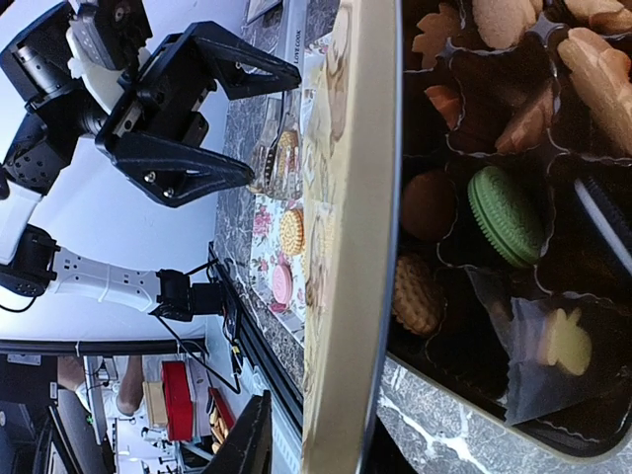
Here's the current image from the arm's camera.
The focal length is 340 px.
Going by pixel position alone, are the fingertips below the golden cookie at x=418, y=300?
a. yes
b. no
a. yes
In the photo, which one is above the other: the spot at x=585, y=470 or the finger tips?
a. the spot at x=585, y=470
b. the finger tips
b. the finger tips
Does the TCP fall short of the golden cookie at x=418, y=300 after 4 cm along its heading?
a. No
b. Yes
b. Yes
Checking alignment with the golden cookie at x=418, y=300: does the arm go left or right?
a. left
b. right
b. right
